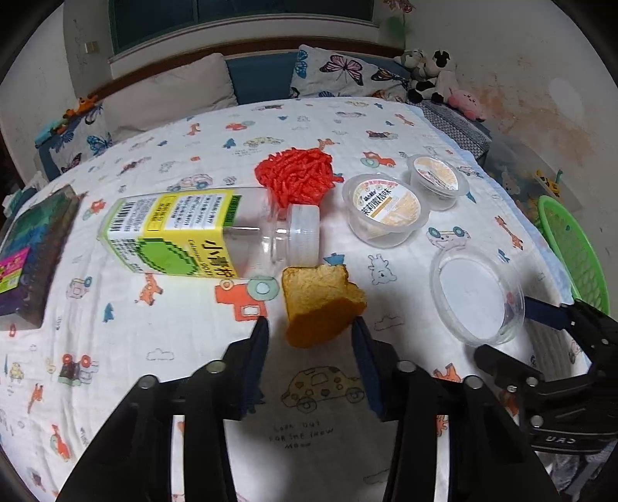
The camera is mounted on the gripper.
- From the camera, how far is the surface at (354, 379)? Answer in a sentence.
- It's about 0.130 meters away.
- From the camera, how far is the surface at (413, 365)? Answer in a sentence.
- It's about 0.075 meters away.
- From the camera, how far is the surface at (228, 405)? Answer in a sentence.
- It's about 0.063 meters away.
- From the camera, how far is the surface at (374, 399)? Answer in a sentence.
- It's about 0.072 meters away.
- From the camera, how far is the surface at (317, 177)? Answer in a sentence.
- It's about 0.158 meters away.
- From the camera, how far is the surface at (493, 180)? Answer in a sentence.
- It's about 0.271 meters away.
- Not the pixel distance, the real one: how far is the surface at (354, 379) from the surface at (493, 180)? Tell me briefly.
- Close to 0.356 meters.
- Estimate how far from the lens the surface at (307, 392) is. Answer in a sentence.
- I'd estimate 0.125 meters.
